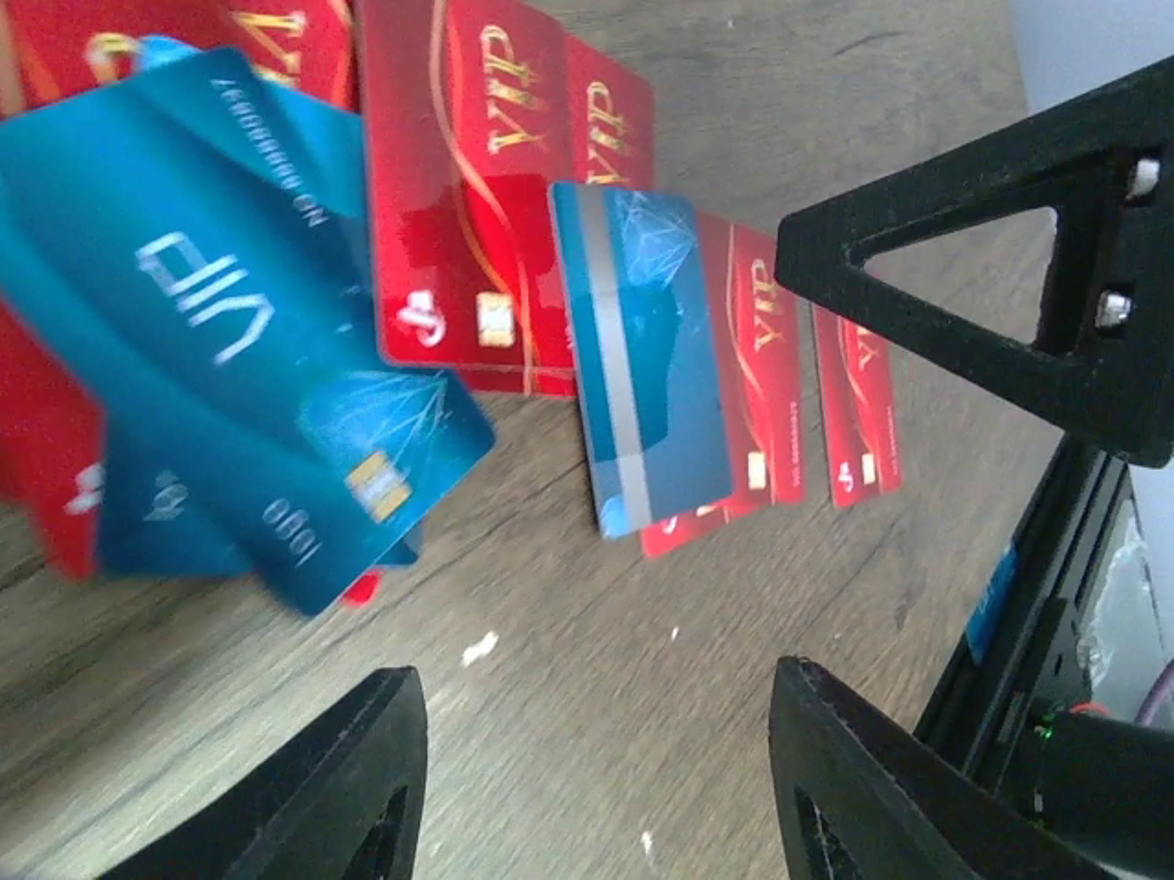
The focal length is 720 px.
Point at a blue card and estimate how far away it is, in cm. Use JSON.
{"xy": [633, 274], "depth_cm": 18.5}
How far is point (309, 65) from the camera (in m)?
0.130
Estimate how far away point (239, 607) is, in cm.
11.9
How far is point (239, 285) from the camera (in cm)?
11.9
